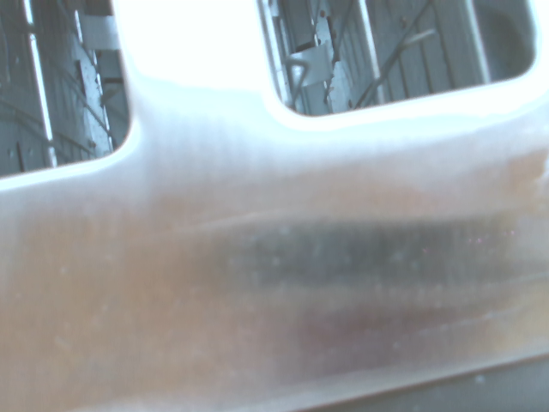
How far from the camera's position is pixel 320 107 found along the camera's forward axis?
21.3 centimetres

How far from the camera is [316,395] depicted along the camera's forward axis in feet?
0.21

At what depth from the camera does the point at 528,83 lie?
0.224ft

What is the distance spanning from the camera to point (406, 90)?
0.14 meters

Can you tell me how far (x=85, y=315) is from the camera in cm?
6.3

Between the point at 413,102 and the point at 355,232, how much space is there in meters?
0.02

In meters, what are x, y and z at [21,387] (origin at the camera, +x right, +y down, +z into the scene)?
(-0.030, 0.022, 0.062)

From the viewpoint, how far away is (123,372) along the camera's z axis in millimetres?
62

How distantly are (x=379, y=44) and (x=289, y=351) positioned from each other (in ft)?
0.39

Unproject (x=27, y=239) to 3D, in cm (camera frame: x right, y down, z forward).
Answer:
(-3.0, 0.5, 6.3)

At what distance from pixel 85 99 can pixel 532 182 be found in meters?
0.18

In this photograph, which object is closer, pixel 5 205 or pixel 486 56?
pixel 5 205

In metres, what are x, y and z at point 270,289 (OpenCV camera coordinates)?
(-0.001, 0.011, 0.064)

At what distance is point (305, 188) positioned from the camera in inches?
2.56

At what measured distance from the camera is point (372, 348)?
0.06 meters

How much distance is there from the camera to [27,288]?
6.3cm

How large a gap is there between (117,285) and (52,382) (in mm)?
13

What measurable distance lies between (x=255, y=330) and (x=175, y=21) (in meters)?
0.04
